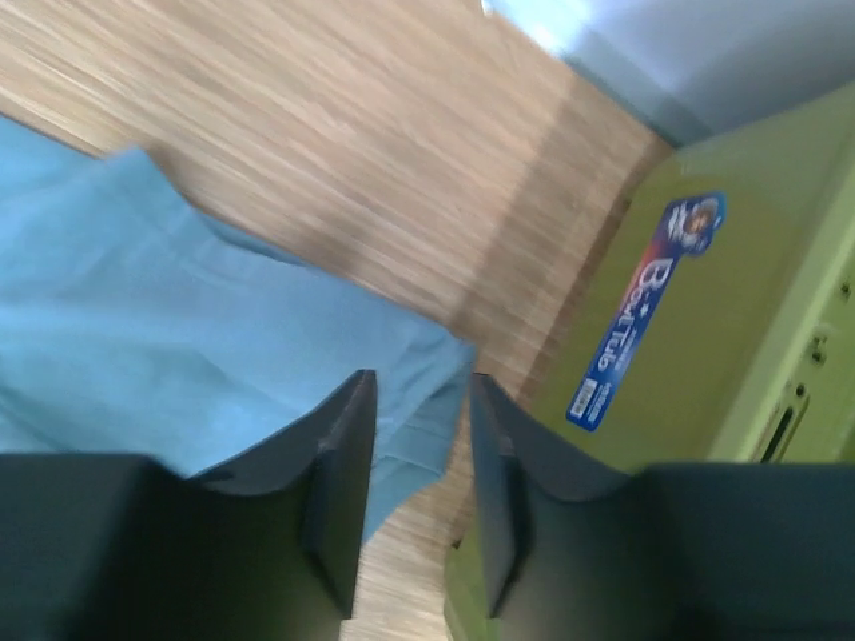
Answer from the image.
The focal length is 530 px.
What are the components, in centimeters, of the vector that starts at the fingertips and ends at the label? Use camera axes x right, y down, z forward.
12.2, -6.2, 8.9
